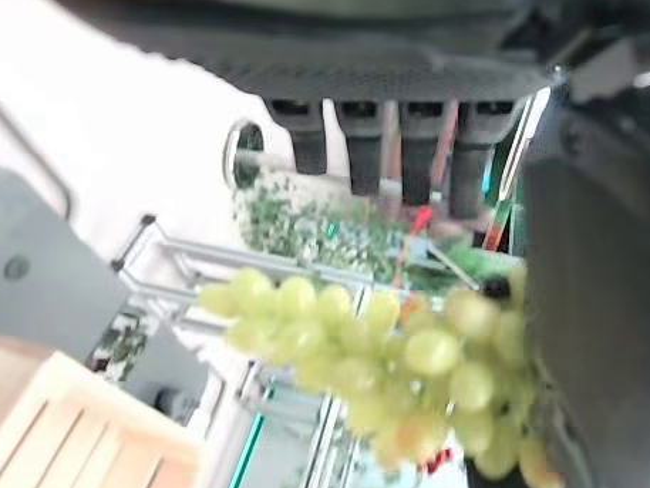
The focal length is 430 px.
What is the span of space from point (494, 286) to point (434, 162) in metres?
0.093

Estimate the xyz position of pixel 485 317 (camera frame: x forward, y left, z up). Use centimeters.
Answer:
(17.9, -6.9, -3.2)

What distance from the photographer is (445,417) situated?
18.2 centimetres

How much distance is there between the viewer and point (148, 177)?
1.289 meters

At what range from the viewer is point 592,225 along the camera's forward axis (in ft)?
0.190

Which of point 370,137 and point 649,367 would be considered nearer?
point 649,367

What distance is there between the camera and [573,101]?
0.187ft

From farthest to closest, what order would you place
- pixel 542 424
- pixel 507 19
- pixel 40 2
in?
pixel 40 2
pixel 542 424
pixel 507 19

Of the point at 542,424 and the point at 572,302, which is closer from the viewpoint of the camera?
the point at 572,302

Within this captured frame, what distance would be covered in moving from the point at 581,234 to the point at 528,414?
0.158 metres

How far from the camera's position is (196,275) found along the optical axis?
4.554 feet

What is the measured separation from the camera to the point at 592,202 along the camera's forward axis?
2.23 inches

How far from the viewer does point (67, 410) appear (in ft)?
1.868

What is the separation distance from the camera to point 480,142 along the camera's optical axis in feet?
0.403

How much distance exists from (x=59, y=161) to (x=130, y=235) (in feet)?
1.036

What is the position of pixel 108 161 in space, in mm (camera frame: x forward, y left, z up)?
(1134, 516, 202)

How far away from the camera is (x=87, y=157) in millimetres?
1073

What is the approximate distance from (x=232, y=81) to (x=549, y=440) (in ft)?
0.344

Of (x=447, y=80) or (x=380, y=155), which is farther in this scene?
(x=380, y=155)

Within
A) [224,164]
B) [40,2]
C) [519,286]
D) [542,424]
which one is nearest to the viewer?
[542,424]

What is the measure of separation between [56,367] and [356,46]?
366mm

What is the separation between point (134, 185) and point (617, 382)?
1.314m

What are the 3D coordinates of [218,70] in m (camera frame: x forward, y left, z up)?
(0.071, 0.016, 0.028)
